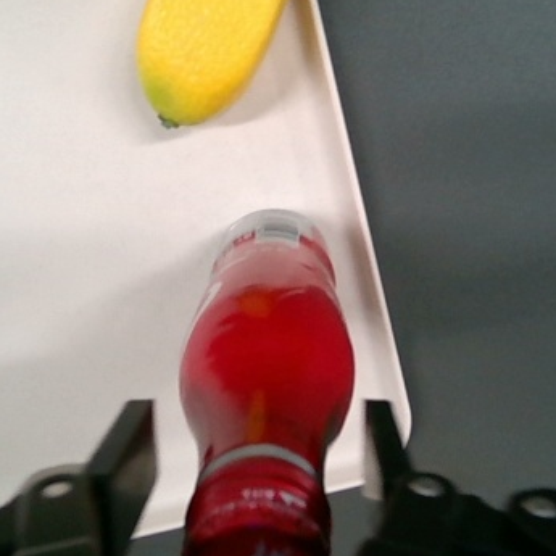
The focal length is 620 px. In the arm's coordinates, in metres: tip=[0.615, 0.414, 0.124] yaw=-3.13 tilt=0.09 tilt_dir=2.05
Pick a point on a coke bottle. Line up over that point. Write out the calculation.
Coke bottle: at (265, 384)
Where the gripper would land: (250, 430)
Offset right in the image: about 0.004 m
Offset up in the image: about 0.012 m
Image right, in the arm's axes = (cos(yaw), sin(yaw)) = (cos(-3.13), sin(-3.13)) = (-1.000, -0.012)
Image up, in the arm's axes = (-sin(yaw), cos(yaw)) = (0.012, -1.000)
Move = offset right * image right + offset up * image up = 0.004 * (-1.000, -0.012) + 0.012 * (0.012, -1.000) = (-0.004, -0.012) m
Target = tip + move = (0.615, 0.414) + (-0.004, -0.012) = (0.611, 0.402) m
Length of the move = sqrt((-0.004)^2 + (-0.012)^2) = 0.013 m
Lined up already (within 0.02 m)? 0.013 < 0.02, so yes
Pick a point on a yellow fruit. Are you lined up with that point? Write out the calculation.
Yellow fruit: at (215, 13)
Where the gripper would land: (250, 430)
Offset right in the image: about -0.011 m
Offset up in the image: about 0.111 m
Image right, in the arm's axes = (cos(yaw), sin(yaw)) = (cos(-3.13), sin(-3.13)) = (-1.000, -0.012)
Image up, in the arm's axes = (-sin(yaw), cos(yaw)) = (0.012, -1.000)
Move = offset right * image right + offset up * image up = -0.011 * (-1.000, -0.012) + 0.111 * (0.012, -1.000) = (0.012, -0.111) m
Target = tip + move = (0.615, 0.414) + (0.012, -0.111) = (0.627, 0.303) m
Length of the move = sqrt(0.012^2 + (-0.111)^2) = 0.112 m
Lined up (within 0.02 m)? 0.112 >= 0.02, so no
